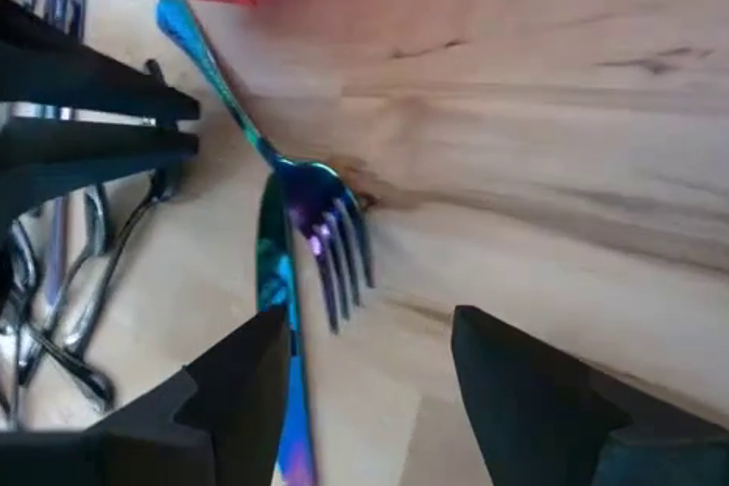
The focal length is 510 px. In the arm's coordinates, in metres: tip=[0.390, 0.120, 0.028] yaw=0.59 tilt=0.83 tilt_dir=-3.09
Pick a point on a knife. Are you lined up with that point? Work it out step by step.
Knife: at (273, 250)
Where the gripper would land if it went straight down: (465, 311)
Error right in the image ≈ -0.077 m
Error up in the image ≈ 0.017 m
Image right, in the arm's axes = (cos(yaw), sin(yaw)) = (cos(0.59), sin(0.59)) = (0.831, 0.556)
Image up, in the arm's axes = (-sin(yaw), cos(yaw)) = (-0.556, 0.831)
Move = error right × image right + error up × image up = -0.077 × (0.831, 0.556) + 0.017 × (-0.556, 0.831) = (-0.073, -0.029) m
New position = tip + move = (0.390, 0.120) + (-0.073, -0.029) = (0.317, 0.091) m
Distance to move = √((-0.073)² + (-0.029)²) = 0.079 m
Lined up (within 0.02 m)? 0.079 ≥ 0.02, so no
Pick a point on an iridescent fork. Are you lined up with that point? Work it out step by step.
Iridescent fork: at (324, 212)
Where the gripper would land if it went straight down: (465, 311)
Error right in the image ≈ -0.051 m
Error up in the image ≈ 0.030 m
Image right, in the arm's axes = (cos(yaw), sin(yaw)) = (cos(0.59), sin(0.59)) = (0.831, 0.556)
Image up, in the arm's axes = (-sin(yaw), cos(yaw)) = (-0.556, 0.831)
Move = error right × image right + error up × image up = -0.051 × (0.831, 0.556) + 0.030 × (-0.556, 0.831) = (-0.059, -0.003) m
New position = tip + move = (0.390, 0.120) + (-0.059, -0.003) = (0.331, 0.117) m
Distance to move = √((-0.059)² + (-0.003)²) = 0.059 m
Lined up (within 0.02 m)? 0.059 ≥ 0.02, so no
